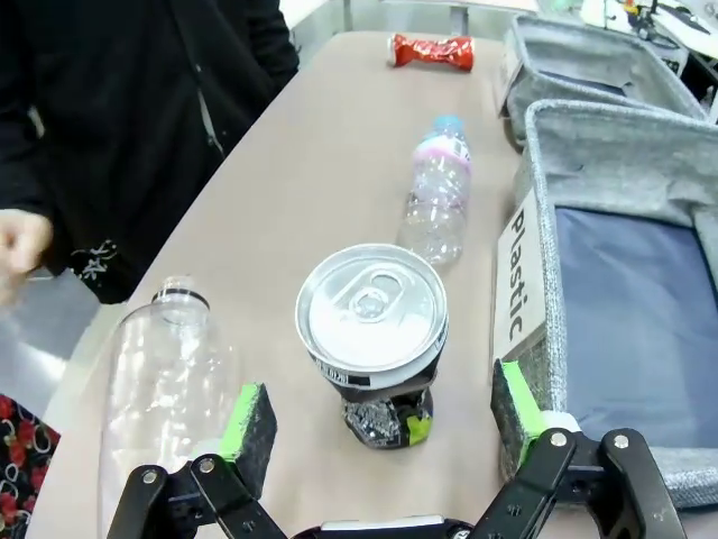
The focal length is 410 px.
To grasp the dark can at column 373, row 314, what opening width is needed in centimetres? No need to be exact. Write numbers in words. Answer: Five centimetres.
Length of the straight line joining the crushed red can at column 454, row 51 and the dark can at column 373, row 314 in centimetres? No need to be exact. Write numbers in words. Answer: Fifty-two centimetres.
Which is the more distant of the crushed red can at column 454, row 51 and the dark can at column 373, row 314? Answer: The crushed red can.
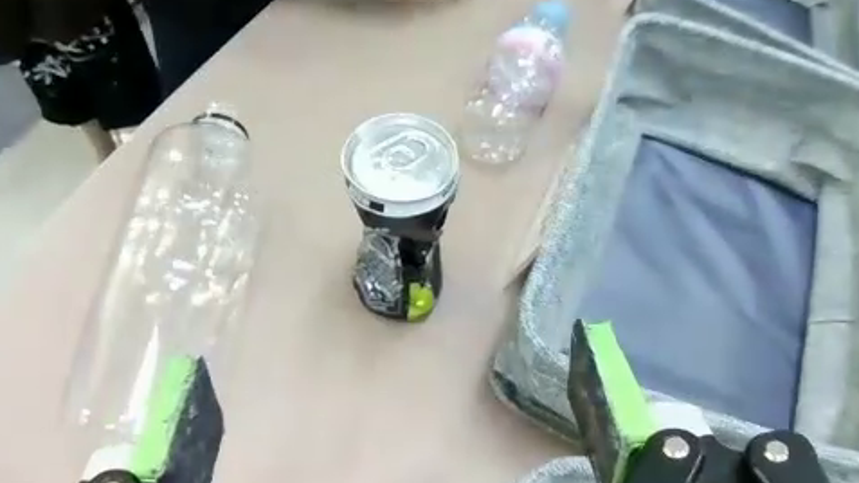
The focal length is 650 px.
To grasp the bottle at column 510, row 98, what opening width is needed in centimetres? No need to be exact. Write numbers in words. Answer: Five centimetres.
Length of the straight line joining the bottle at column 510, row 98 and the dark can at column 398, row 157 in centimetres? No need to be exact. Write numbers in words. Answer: Eighteen centimetres.
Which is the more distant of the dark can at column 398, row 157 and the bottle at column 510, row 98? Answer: The bottle.
